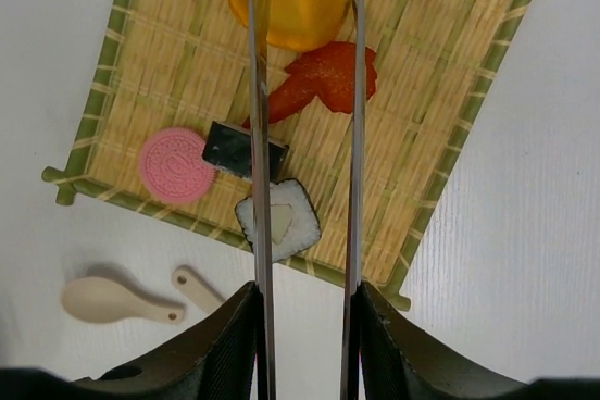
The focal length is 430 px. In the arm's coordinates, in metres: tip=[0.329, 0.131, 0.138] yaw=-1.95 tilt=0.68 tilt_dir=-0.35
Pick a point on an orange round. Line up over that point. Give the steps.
Orange round: pixel (309, 12)
Going straight down, the gripper lands at: (312, 232)
Offset right in the picture ~ -0.003 m
Offset up in the picture ~ 0.114 m
Picture right, in the arm's axes = (cos(yaw), sin(yaw)) = (cos(-1.95), sin(-1.95)) = (-0.370, -0.929)
Picture up, in the arm's axes = (-sin(yaw), cos(yaw)) = (0.929, -0.370)
Move = offset right * picture right + offset up * picture up = -0.003 * (-0.370, -0.929) + 0.114 * (0.929, -0.370) = (0.107, -0.039) m
New position = tip + move = (0.329, 0.131) + (0.107, -0.039) = (0.436, 0.092) m
Length of the move = sqrt(0.107**2 + (-0.039)**2) = 0.114 m
Already lined up (within 0.02 m)? 0.114 >= 0.02, so no
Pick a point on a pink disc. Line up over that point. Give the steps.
Pink disc: pixel (176, 175)
Going straight down, the gripper lands at: (312, 232)
Offset right in the picture ~ -0.081 m
Offset up in the picture ~ 0.029 m
Picture right, in the arm's axes = (cos(yaw), sin(yaw)) = (cos(-1.95), sin(-1.95)) = (-0.370, -0.929)
Picture up, in the arm's axes = (-sin(yaw), cos(yaw)) = (0.929, -0.370)
Move = offset right * picture right + offset up * picture up = -0.081 * (-0.370, -0.929) + 0.029 * (0.929, -0.370) = (0.057, 0.065) m
New position = tip + move = (0.329, 0.131) + (0.057, 0.065) = (0.386, 0.196) m
Length of the move = sqrt(0.057**2 + 0.065**2) = 0.086 m
Already lined up (within 0.02 m)? 0.086 >= 0.02, so no
